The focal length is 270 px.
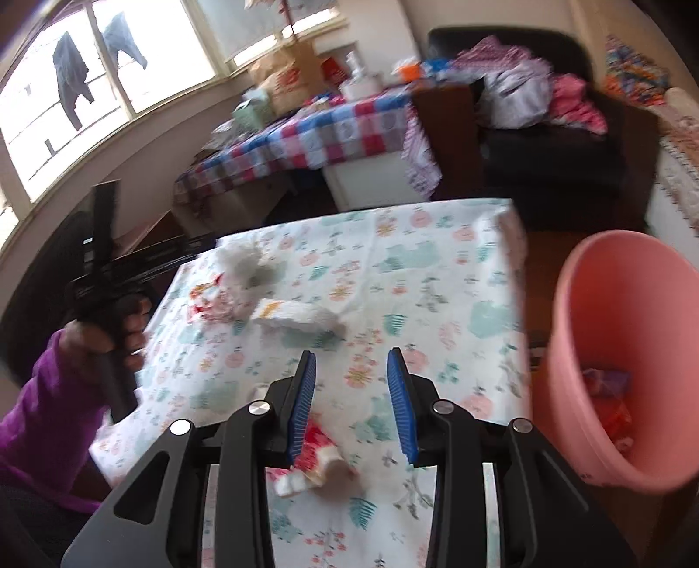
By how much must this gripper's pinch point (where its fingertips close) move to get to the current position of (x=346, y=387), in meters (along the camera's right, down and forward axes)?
(-0.005, 0.041, 0.070)

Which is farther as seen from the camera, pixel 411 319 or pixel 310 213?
pixel 310 213

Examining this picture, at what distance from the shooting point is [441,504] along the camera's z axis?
0.044 m

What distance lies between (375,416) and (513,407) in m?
0.096

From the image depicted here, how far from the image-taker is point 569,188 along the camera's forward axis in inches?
24.08

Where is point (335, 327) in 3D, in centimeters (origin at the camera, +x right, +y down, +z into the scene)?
(-1.4, 3.6, 24.2)

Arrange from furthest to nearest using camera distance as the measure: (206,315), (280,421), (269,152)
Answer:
(269,152) → (206,315) → (280,421)

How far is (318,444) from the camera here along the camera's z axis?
15.5 cm

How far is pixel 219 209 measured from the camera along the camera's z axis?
130.5 centimetres

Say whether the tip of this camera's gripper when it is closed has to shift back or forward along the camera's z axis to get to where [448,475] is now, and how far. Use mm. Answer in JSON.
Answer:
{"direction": "back", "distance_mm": 79}

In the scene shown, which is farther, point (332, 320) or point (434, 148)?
point (434, 148)

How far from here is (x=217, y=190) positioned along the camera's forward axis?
1173 millimetres

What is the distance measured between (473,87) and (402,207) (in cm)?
64.1

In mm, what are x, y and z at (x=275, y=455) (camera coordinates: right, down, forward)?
(-21, 47, 63)

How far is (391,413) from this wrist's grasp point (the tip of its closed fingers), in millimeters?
74

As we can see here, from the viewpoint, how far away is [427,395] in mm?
86

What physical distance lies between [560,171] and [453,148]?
1.172 feet

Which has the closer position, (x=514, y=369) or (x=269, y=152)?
(x=514, y=369)

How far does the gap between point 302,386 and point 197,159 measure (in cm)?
164.7

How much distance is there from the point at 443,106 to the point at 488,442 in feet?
2.704

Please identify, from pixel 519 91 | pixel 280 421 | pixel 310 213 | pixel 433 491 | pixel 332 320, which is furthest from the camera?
pixel 310 213

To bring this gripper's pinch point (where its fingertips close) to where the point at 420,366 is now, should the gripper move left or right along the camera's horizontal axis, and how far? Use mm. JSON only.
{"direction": "right", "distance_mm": 51}

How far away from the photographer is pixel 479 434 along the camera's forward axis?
0.062m

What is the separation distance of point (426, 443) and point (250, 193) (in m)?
1.428

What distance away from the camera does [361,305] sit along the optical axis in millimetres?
249

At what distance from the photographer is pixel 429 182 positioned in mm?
807

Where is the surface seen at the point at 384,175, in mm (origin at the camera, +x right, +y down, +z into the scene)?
(126, -415, 929)
